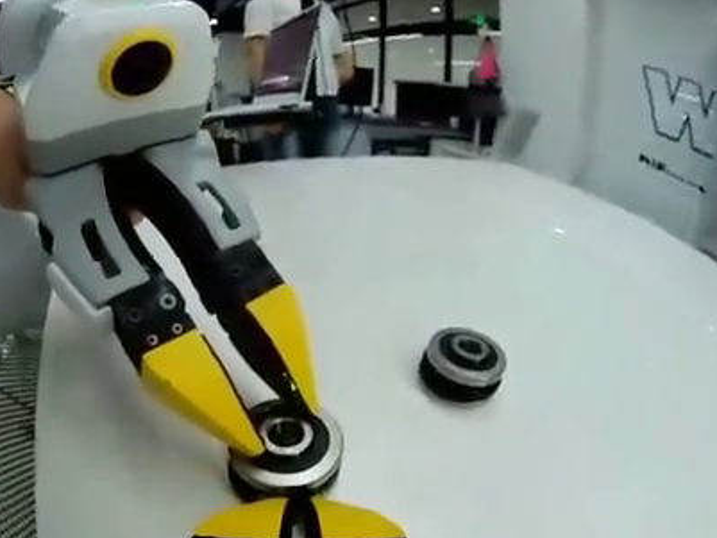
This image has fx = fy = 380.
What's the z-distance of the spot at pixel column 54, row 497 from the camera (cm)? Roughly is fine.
Around 9 centimeters.
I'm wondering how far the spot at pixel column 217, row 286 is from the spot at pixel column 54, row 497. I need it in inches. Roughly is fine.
They're about 4 inches apart.
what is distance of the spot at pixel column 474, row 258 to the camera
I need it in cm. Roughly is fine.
That's 34 centimeters.
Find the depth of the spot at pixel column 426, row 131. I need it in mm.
It's 2059 millimeters away.
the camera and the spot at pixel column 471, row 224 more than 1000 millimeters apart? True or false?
false
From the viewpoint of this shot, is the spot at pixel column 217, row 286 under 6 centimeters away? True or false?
false
